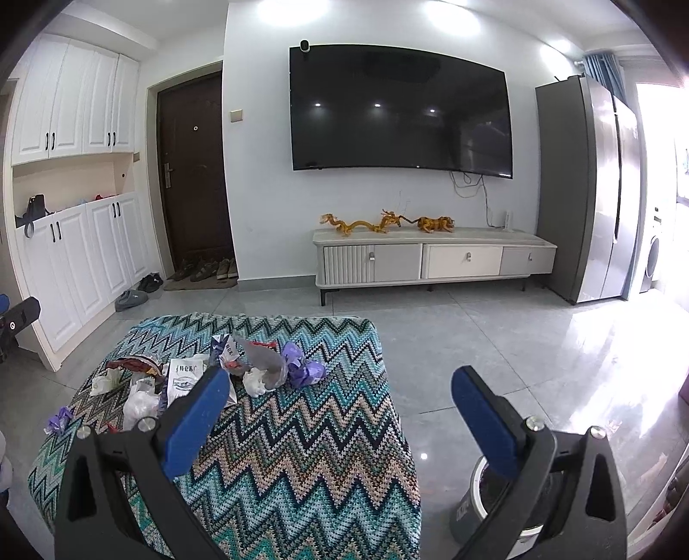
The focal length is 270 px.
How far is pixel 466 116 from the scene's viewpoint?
52.91 inches

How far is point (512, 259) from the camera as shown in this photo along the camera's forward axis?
1.539 meters

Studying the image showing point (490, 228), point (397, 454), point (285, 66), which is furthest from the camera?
point (490, 228)

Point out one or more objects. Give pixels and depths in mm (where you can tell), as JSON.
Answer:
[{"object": "bin", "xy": [485, 503]}, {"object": "grey sheet", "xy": [262, 360], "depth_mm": 351}]

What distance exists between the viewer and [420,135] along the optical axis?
1417mm

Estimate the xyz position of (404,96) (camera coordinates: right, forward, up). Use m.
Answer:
(0.396, 1.301, 1.214)

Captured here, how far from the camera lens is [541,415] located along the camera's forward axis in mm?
701

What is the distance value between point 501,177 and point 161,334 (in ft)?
6.838

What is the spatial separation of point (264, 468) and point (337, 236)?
4.513 feet

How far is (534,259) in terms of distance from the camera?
1.542 m

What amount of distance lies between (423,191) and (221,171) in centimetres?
171.5

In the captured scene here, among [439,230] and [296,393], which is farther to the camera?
[439,230]

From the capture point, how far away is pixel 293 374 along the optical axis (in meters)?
0.369

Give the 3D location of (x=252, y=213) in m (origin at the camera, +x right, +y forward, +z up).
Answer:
(-0.586, 1.634, 0.511)

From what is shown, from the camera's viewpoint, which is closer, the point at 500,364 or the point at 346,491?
the point at 346,491

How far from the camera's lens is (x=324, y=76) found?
122.2cm

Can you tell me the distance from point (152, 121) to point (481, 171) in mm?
2901

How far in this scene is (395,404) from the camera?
0.886 meters
